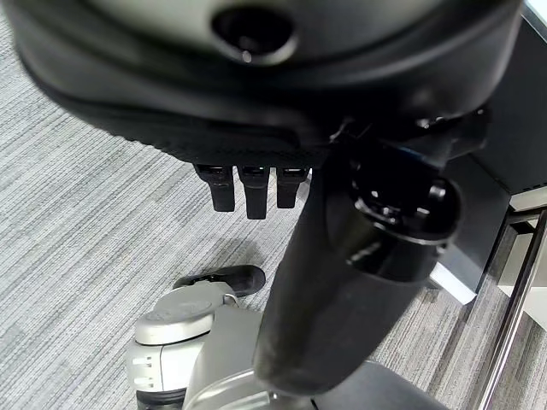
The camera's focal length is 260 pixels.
### Could you figure out which of the surface at 381,286 and the surface at 105,263 is farther away?
the surface at 105,263

### From the viewpoint of this shot, is the surface at 55,333 under 90 cm away?
yes

### Give the depth of the surface at 493,22 relative to the camera.
about 4.4 cm

### The surface at 373,321 is how far from the camera?
about 7.8 cm

### Is the surface at 212,158 out past 17 cm from the camera?
no

